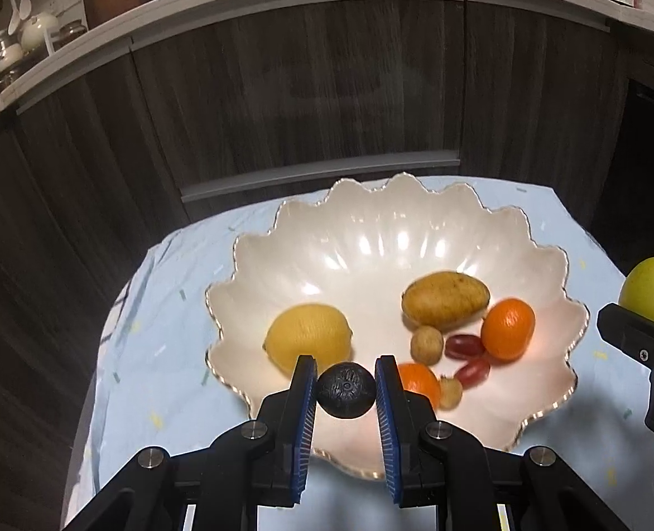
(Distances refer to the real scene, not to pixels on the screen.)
(1) how far is it the spot at column 359, row 468 to the spot at column 246, row 152
Tell me briefly.
Solution: approx 23.4 in
(2) how far is it the spot at column 429, row 57 to the spot at column 176, row 315
Tell me briefly.
Solution: approx 22.1 in
(3) how far is it the spot at column 241, row 78 to the spot at column 236, row 172
Tell me briefly.
Solution: approx 7.5 in
(4) What distance separates the spot at column 359, row 468 from the camera? Tell me briefly.
Solution: 5.8 in or so.
(5) Can you tell if the spot at column 429, row 57 is closer to the camera than the spot at column 246, row 152?
Solution: yes
(6) The spot at column 241, row 78 is how far from the camera? Tell me briefly.
Solution: Maybe 20.5 in.
(7) which of the spot at column 327, row 58 and the spot at column 176, row 315 does the camera see from farther away
Tell me briefly.
Solution: the spot at column 327, row 58
(8) Estimate the distance between the camera and the spot at column 236, row 172. Tell me briefly.
Solution: About 25.5 in from the camera.
